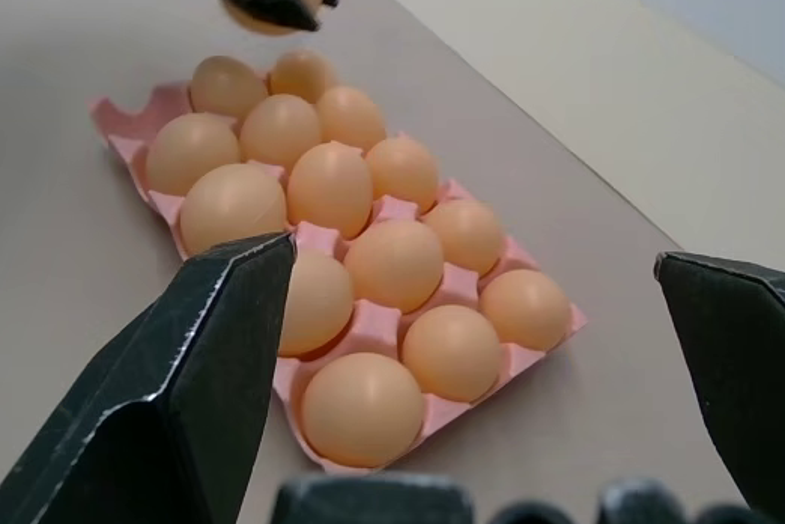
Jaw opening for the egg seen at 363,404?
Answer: 4.3 centimeters.
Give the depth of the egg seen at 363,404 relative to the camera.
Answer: 20.1 centimeters.
